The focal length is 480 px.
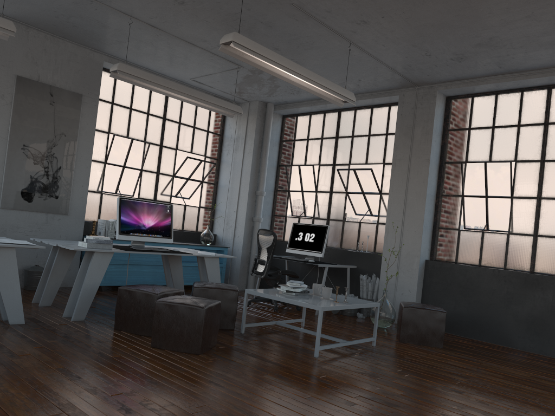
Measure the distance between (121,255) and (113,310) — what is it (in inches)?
57.3

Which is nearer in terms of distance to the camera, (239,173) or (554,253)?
(554,253)

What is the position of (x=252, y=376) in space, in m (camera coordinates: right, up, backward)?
(-0.18, -1.12, -3.45)

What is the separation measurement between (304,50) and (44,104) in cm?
337

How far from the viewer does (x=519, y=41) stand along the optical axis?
492cm

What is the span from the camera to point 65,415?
96.7 inches

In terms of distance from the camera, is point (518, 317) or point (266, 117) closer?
point (518, 317)

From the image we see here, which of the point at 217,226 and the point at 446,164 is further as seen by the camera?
the point at 217,226

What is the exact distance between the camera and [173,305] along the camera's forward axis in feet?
12.8

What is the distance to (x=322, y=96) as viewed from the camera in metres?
5.20

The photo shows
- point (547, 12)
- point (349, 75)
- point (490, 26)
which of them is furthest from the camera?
point (349, 75)

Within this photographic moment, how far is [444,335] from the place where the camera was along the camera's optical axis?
17.0ft

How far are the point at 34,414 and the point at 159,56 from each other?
524 cm

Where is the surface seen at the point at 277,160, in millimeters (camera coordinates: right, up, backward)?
(5, 1097, -8665)

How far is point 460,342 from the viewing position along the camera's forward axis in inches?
224

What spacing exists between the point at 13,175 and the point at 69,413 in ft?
14.4

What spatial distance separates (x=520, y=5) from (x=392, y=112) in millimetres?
3030

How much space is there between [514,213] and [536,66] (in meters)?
1.74

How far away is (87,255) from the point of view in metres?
4.81

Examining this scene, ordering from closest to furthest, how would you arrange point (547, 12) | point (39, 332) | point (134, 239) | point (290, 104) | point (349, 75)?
point (39, 332)
point (547, 12)
point (134, 239)
point (349, 75)
point (290, 104)

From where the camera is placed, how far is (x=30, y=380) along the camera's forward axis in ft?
9.49

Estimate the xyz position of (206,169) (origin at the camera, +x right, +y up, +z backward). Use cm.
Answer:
(-123, 89, -831)

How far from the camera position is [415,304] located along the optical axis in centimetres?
544
